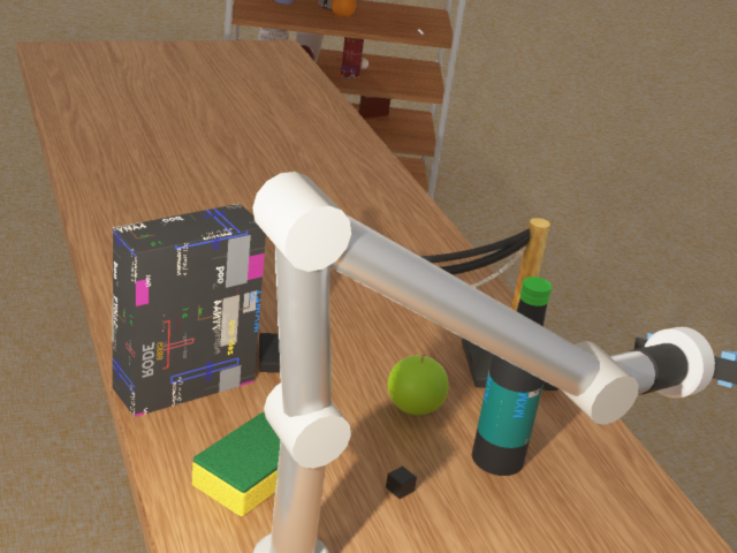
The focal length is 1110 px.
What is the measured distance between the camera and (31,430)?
6.989ft

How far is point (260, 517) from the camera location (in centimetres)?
112.8

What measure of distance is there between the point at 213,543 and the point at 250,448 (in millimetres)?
112

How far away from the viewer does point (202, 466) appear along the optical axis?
1133 mm

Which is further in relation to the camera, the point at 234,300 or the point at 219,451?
the point at 234,300

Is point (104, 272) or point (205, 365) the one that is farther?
point (104, 272)

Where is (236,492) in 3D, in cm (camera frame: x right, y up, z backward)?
(-13.2, -21.7, -111.3)

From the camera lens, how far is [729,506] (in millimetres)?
2181

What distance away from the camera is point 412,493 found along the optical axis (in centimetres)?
118.7

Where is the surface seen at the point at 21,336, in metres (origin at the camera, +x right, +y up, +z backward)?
(-0.748, -0.130, -2.389)

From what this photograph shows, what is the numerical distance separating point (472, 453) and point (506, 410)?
3.53 inches

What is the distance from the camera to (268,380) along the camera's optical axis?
133.1 cm

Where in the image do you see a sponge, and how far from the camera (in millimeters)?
[240, 466], 1136 millimeters

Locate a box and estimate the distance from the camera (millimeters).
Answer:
[185, 307], 1207 millimeters

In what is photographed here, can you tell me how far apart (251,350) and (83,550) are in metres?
0.777

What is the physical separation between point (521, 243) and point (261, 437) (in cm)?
38.8

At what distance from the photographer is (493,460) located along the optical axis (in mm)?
1221

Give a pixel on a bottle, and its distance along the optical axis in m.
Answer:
[510, 398], 1.177 m

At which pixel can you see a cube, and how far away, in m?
(401, 482), 1.167 m

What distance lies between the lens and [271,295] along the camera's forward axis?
4.917 feet

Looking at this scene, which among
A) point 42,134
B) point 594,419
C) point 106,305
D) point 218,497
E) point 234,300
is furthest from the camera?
point 42,134
